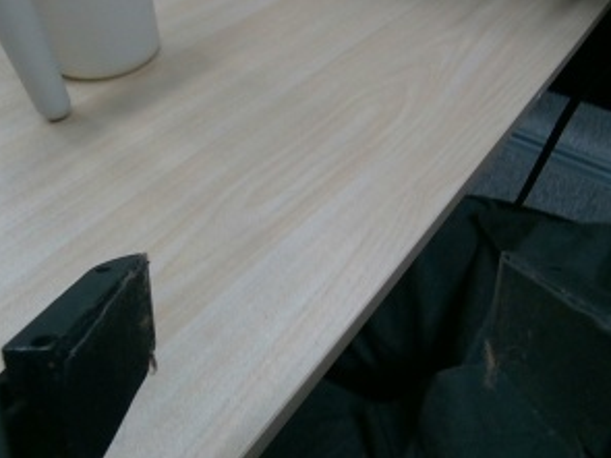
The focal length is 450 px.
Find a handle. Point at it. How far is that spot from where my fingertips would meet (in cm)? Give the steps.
Where the fingertips would meet: pixel (326, 274), depth ≈ 11.4 cm
Handle: pixel (27, 50), depth ≈ 19.9 cm
Forward = object depth - fingertip depth = 19.9 - 11.4 = 8.5 cm
Right of the fingertips ≈ -12.6 cm
Down from the fingertips ≈ -9.4 cm
Total distance = sqrt(forward^2 + right^2 + down^2) = sqrt(8.5^2 + (-12.6)^2 + (-9.4)^2) = 17.9 cm
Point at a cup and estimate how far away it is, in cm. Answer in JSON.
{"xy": [104, 30], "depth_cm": 23.5}
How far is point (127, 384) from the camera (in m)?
0.09
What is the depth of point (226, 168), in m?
0.21
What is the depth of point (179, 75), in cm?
25.9
